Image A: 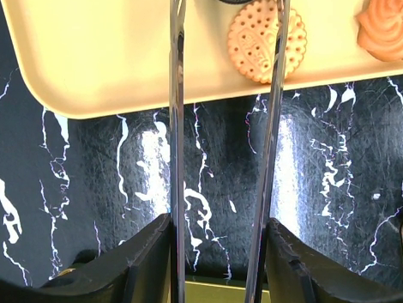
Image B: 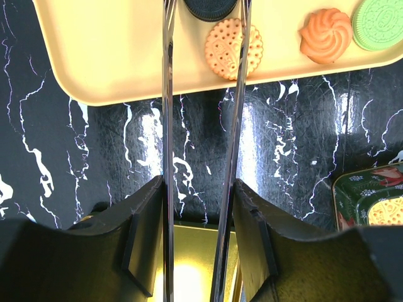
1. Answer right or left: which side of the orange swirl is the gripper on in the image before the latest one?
left
